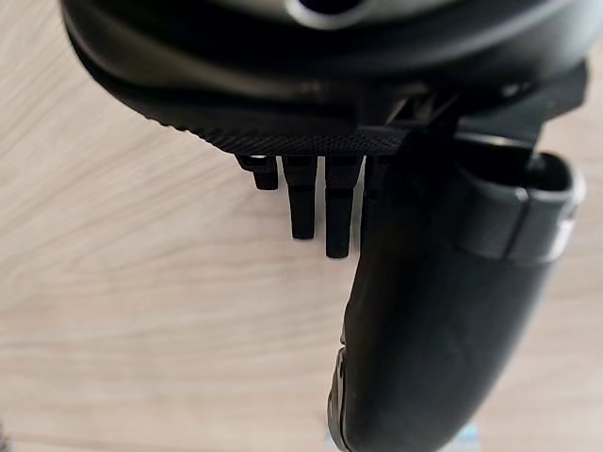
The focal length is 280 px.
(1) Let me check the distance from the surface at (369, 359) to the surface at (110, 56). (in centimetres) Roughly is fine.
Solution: 8
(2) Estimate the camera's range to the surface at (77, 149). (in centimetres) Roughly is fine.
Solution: 23
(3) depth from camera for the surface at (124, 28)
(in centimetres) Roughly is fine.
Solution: 4
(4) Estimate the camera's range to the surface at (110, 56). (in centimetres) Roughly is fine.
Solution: 4
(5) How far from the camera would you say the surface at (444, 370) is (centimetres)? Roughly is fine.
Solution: 6
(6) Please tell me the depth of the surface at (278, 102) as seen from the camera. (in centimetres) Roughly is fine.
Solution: 5
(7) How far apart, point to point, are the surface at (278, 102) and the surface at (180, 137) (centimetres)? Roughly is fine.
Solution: 20
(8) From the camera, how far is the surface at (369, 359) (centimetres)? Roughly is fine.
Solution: 7
